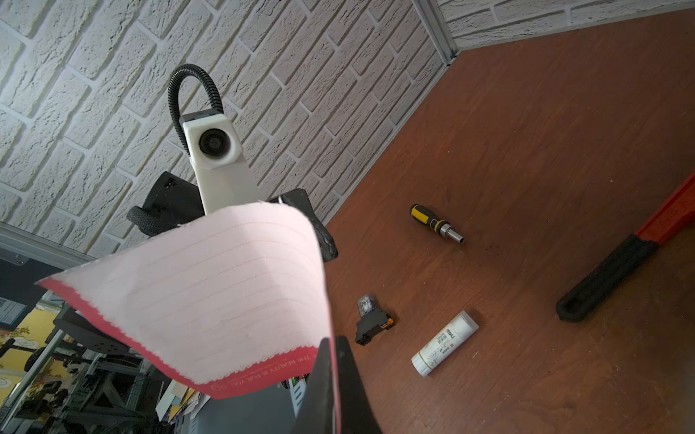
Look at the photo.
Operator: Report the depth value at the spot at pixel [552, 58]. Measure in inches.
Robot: Roughly 17.9 inches from the viewpoint.
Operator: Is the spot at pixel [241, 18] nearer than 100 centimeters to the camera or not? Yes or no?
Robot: yes
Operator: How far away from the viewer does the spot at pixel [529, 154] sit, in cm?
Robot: Its depth is about 39.4 centimeters.
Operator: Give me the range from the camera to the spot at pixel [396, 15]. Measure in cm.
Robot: The camera is 65.5 centimeters from the spot at pixel [396, 15].
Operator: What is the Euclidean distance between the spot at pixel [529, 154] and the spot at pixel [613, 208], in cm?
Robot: Straight line: 13.4 centimeters.
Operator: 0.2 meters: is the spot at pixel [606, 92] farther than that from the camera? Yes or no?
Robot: yes
